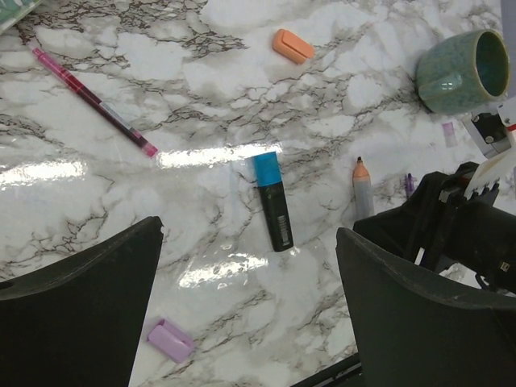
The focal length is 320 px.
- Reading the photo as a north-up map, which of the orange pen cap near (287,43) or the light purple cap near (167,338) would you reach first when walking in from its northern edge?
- The orange pen cap.
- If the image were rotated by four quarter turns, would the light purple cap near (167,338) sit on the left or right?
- Left.
